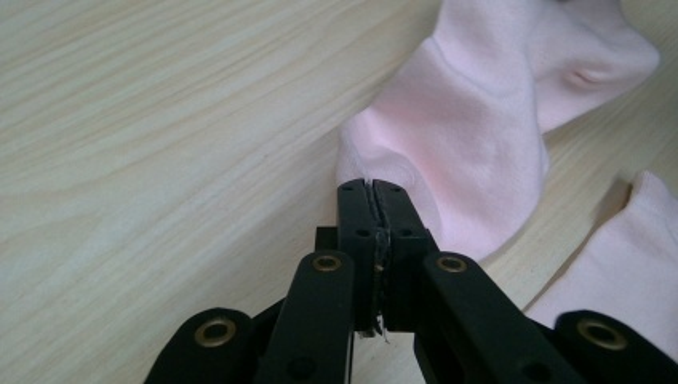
### Estimate the camera's range to the surface at <467, 205>.
A. 129 mm B. 274 mm C. 61 mm
A

### Could you tell me how far apart the surface at <181, 61> and the surface at <482, 71> really are?
A. 267 mm B. 132 mm
B

### How far from the camera would you say the surface at <181, 61> is?
A. 78 mm B. 160 mm C. 331 mm D. 681 mm
B

### Is the surface at <274, 210> more distant from the camera than 74 mm?
A. No B. Yes
B

### Give the 3D distance separating the surface at <459, 106> and the surface at <618, 61>.
A. 178 mm B. 83 mm
B

### From the camera, how far is the surface at <632, 272>?
A. 614 mm B. 305 mm C. 151 mm
C

### What distance separates the surface at <459, 106> from the camera?
A. 272 mm B. 127 mm
B

